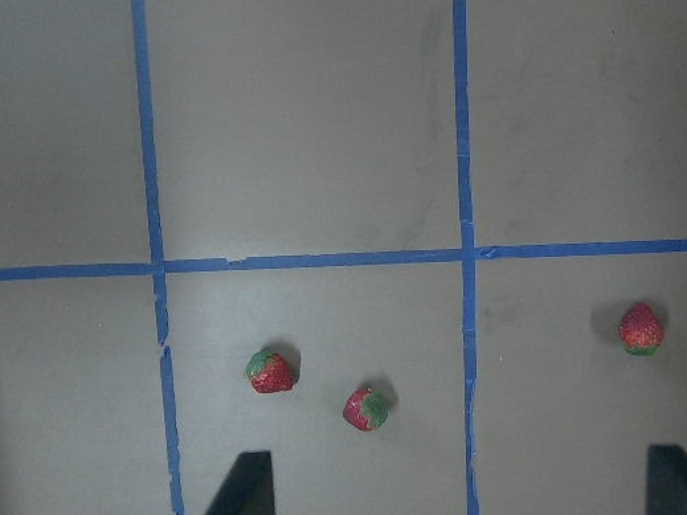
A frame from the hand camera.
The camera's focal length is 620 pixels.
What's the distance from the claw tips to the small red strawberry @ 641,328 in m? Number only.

0.341

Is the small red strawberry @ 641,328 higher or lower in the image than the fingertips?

higher

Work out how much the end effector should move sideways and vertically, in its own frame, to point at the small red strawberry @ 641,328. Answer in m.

right 0.158, down 0.039

